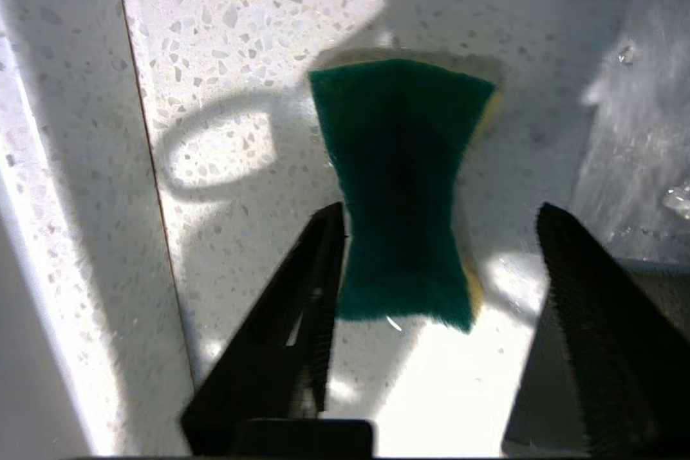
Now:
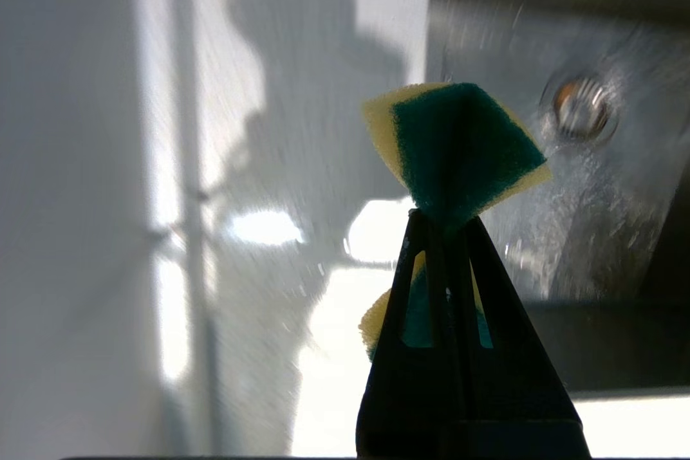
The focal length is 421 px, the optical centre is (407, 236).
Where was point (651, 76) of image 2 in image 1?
out of view
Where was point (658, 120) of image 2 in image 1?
out of view
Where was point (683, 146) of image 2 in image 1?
out of view
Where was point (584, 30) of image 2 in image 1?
out of view
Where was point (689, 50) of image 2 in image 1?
out of view
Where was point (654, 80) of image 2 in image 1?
out of view
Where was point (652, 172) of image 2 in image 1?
out of view
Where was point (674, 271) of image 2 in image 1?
out of view
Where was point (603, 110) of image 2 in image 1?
out of view
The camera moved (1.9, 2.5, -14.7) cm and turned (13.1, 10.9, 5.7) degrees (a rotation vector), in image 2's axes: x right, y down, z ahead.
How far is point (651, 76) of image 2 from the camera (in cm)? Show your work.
Same point in image 1: out of view, so can't triangulate
Estimated depth ≈ 51.1 cm
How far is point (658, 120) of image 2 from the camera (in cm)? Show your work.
Same point in image 1: out of view, so can't triangulate
Estimated depth ≈ 52.7 cm
